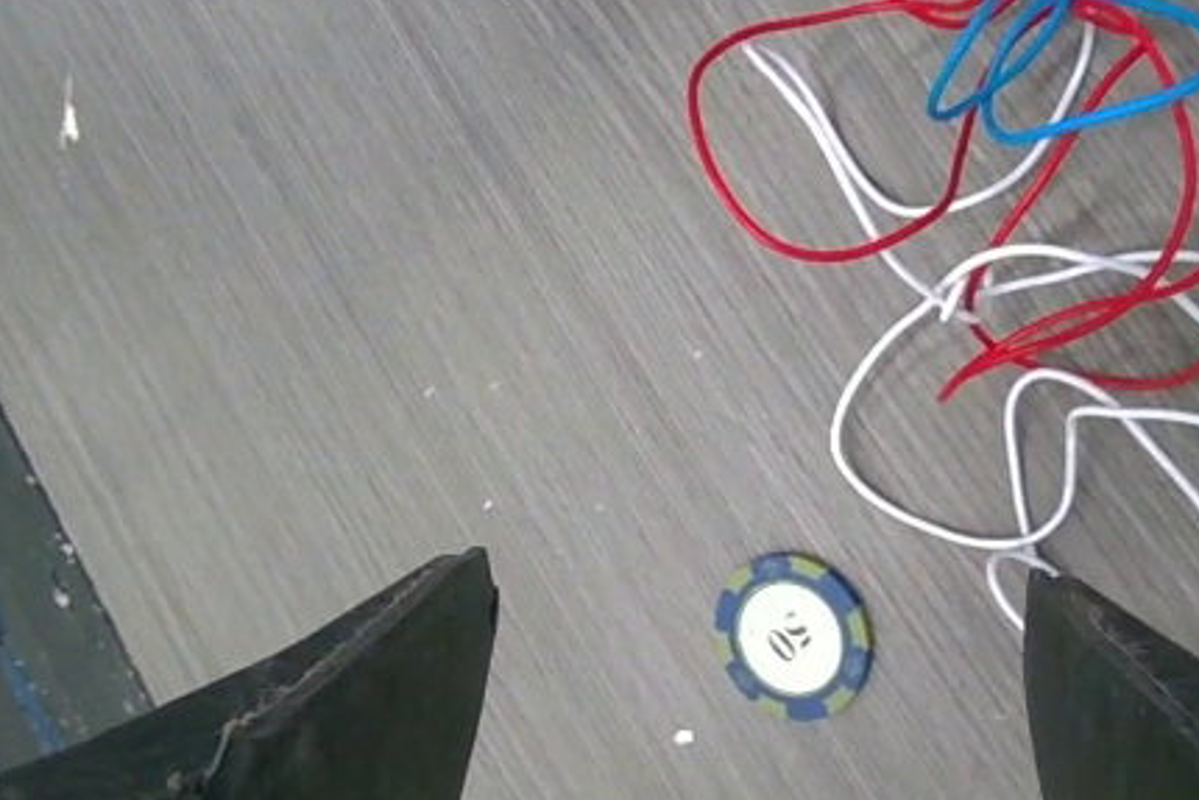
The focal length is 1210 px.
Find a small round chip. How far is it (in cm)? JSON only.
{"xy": [790, 620], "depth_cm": 28.1}
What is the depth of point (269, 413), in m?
0.36
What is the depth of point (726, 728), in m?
0.30
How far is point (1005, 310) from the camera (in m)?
0.25
